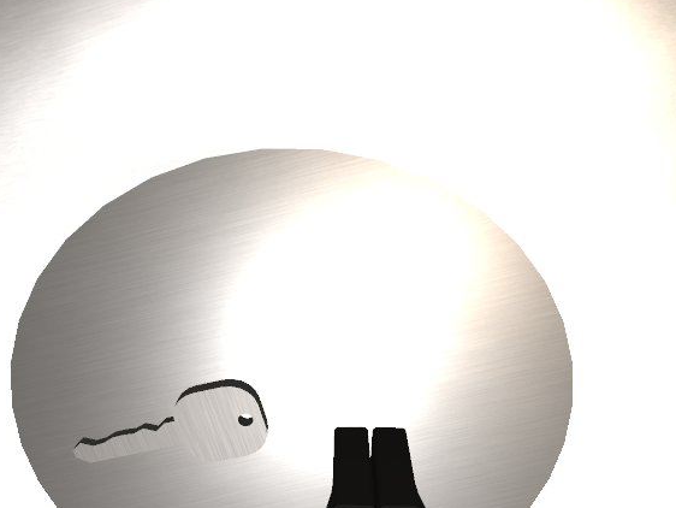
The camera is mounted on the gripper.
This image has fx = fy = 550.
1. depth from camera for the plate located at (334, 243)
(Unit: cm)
12.9 centimeters
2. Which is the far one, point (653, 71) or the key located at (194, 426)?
The key located at (194, 426)
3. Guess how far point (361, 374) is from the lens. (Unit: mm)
143 millimeters
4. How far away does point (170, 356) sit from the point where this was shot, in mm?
139 millimeters
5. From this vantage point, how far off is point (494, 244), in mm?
130 millimeters
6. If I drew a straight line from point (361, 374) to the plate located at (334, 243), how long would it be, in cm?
3.7 centimeters
